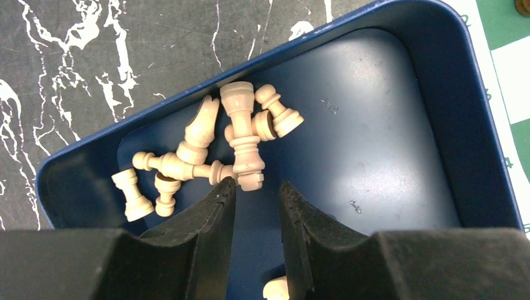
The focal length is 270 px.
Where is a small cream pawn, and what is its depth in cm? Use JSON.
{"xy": [287, 120], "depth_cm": 13.7}
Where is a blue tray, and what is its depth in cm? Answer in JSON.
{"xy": [390, 157], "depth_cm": 14.5}
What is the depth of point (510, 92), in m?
0.13
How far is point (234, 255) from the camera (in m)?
0.18
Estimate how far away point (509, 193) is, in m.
0.09
